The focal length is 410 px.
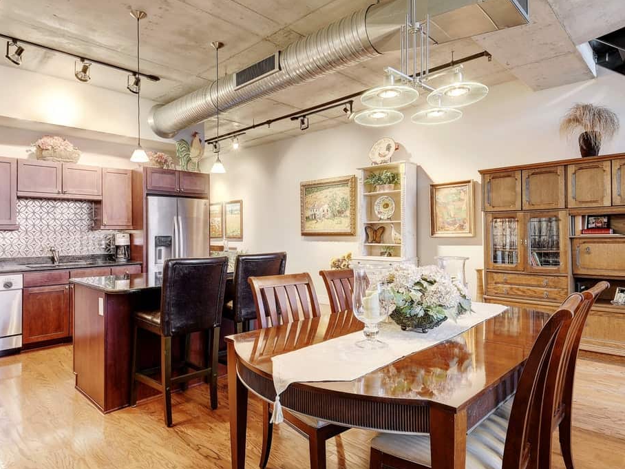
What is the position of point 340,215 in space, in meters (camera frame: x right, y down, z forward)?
(0.44, -0.29, 6.50)

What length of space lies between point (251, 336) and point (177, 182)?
14.2 feet

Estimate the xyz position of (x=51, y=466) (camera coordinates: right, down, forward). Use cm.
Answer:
(-141, 125, 220)

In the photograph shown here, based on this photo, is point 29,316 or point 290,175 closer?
point 29,316

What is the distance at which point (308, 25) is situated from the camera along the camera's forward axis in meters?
3.67

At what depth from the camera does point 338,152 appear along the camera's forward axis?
6561 mm

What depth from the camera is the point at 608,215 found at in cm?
411

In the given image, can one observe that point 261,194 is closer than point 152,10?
No

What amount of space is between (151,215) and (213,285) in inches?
118

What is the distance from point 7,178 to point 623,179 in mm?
6352

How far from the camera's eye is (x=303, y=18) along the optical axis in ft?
11.6

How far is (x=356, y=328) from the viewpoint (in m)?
2.04

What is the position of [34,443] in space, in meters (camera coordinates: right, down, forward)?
(-1.66, 1.25, 2.43)

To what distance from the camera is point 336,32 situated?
10.7 feet

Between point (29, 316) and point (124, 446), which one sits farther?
point (29, 316)

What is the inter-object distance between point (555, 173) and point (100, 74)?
16.6ft

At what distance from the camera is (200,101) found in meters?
4.76

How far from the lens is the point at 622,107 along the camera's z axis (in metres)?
4.11

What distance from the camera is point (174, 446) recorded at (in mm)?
2413

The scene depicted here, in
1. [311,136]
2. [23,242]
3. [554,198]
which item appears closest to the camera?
[554,198]

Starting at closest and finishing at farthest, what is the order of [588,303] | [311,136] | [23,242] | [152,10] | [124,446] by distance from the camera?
[588,303] < [124,446] < [152,10] < [23,242] < [311,136]

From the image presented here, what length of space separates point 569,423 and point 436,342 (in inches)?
32.4

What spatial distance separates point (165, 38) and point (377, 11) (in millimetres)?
2085
